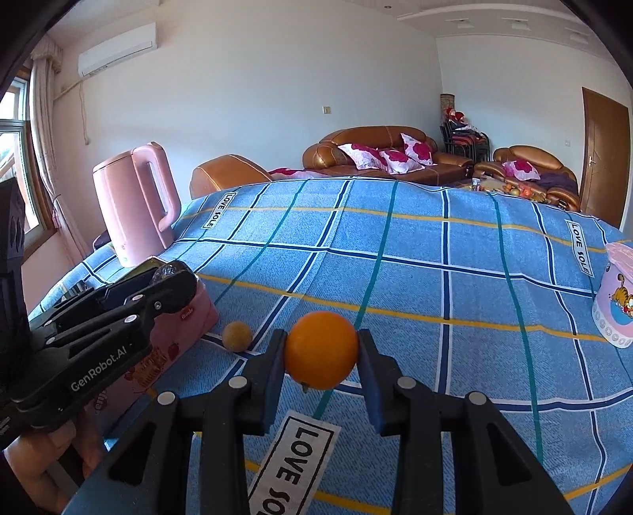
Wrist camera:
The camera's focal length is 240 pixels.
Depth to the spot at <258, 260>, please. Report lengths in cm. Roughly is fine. 31 centimeters.
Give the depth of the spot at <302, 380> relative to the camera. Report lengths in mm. The camera is 103 millimeters from the spot at <302, 380>.
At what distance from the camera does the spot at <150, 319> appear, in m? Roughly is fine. 0.11 meters, roughly.
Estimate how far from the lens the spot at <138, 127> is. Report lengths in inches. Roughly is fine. That's 56 inches.
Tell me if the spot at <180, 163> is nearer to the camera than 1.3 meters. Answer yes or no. no
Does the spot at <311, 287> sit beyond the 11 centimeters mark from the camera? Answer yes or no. yes
